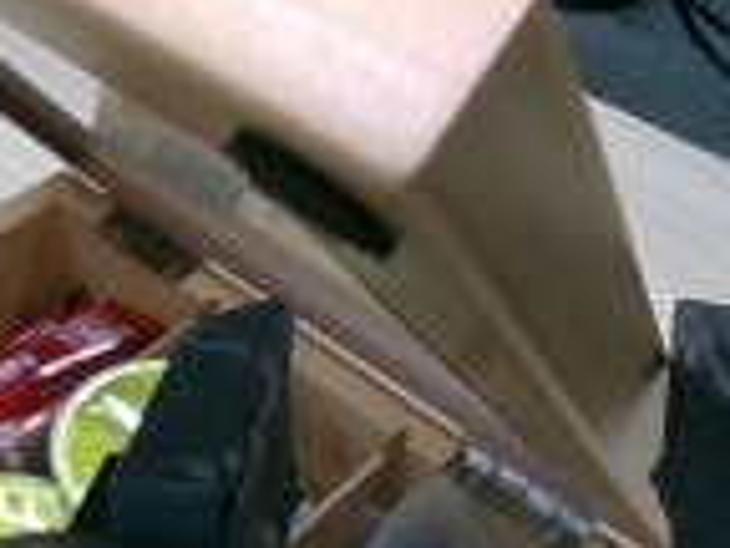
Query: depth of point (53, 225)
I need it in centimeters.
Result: 34.5cm
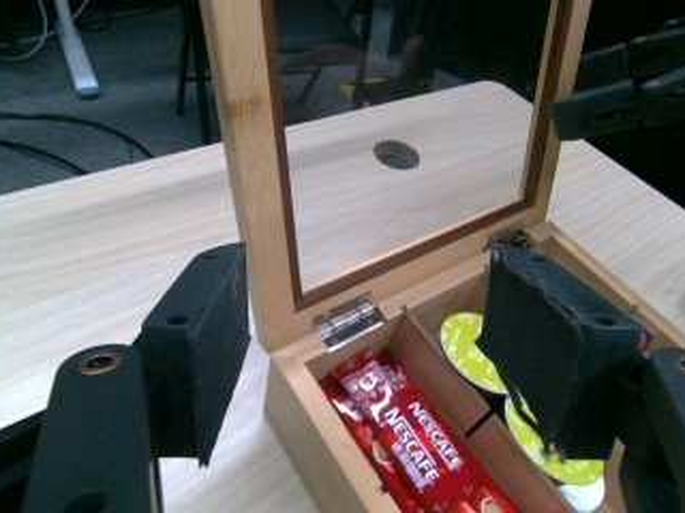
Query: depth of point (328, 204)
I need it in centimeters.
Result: 22.2cm
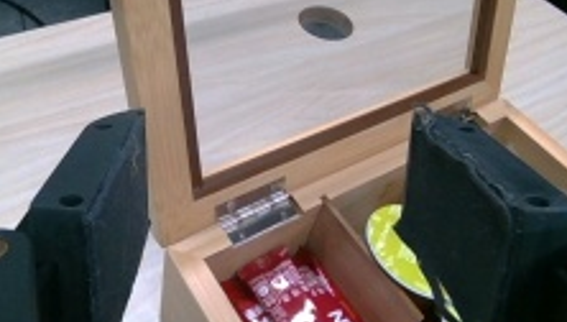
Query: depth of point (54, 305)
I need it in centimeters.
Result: 7.3cm
